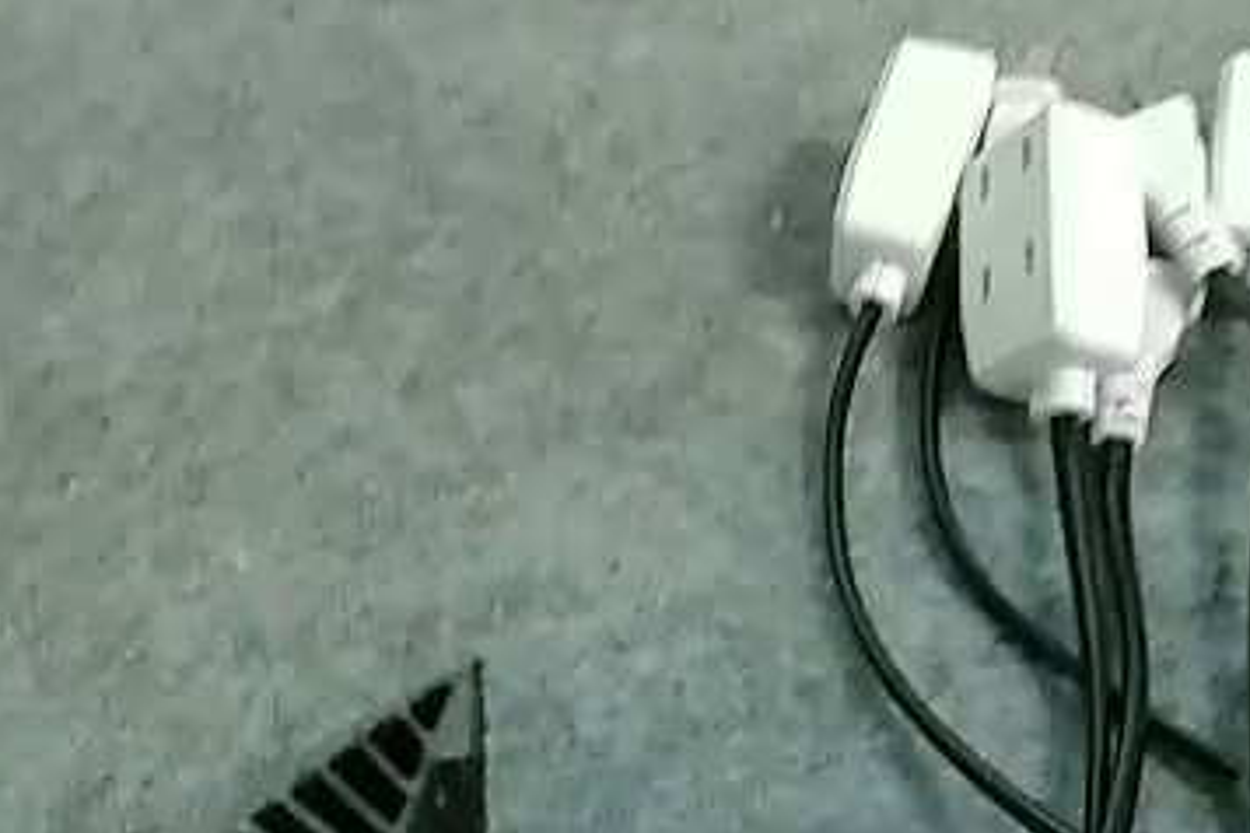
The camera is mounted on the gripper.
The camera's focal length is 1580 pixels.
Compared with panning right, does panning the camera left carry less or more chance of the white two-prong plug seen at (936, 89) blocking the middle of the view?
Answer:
Less
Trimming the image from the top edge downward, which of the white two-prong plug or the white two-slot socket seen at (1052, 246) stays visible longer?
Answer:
The white two-slot socket
